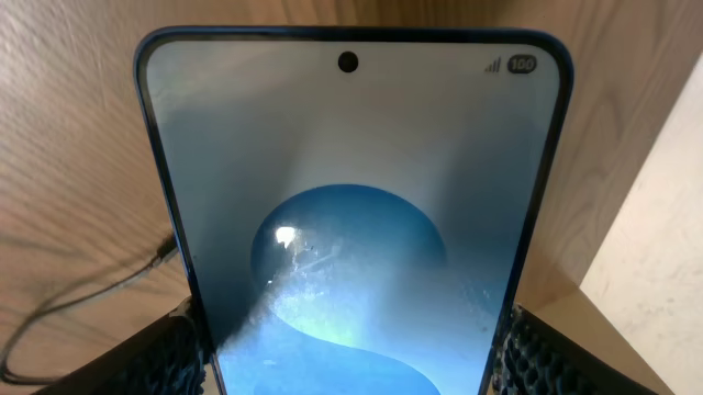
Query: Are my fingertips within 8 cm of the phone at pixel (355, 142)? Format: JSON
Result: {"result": true}
